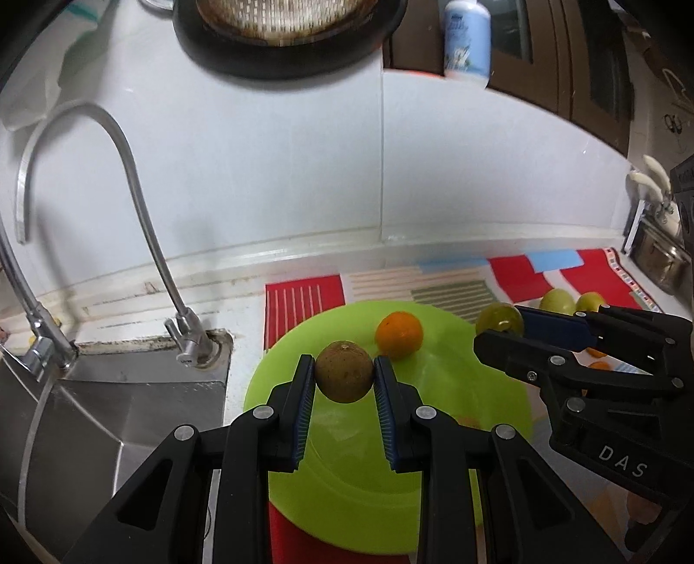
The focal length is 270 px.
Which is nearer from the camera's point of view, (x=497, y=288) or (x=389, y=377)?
(x=389, y=377)

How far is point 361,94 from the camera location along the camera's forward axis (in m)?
0.211

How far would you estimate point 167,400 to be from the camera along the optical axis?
0.706 ft

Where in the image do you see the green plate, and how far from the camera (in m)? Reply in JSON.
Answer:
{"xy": [499, 417], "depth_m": 0.163}

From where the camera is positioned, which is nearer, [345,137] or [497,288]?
[345,137]

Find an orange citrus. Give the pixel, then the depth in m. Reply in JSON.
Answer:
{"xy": [399, 335], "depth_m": 0.208}

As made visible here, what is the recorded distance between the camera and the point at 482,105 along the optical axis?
22.5cm

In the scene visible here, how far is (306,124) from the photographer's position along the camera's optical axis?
224 millimetres

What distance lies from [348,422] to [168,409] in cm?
18.4

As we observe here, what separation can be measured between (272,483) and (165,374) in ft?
0.615

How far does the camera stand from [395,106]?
223 mm

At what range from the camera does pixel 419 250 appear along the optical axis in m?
0.321

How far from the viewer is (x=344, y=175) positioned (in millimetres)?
266

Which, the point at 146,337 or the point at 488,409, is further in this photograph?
the point at 146,337

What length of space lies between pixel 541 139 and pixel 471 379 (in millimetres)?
347

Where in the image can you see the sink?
[109,417]

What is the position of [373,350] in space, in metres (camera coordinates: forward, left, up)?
(0.230, -0.026, -0.049)

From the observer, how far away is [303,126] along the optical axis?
22.4cm

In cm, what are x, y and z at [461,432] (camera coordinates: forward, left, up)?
(6.6, -3.5, -4.1)

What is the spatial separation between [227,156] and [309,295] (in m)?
0.175

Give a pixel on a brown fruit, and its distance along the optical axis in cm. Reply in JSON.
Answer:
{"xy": [344, 371], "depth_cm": 10.6}
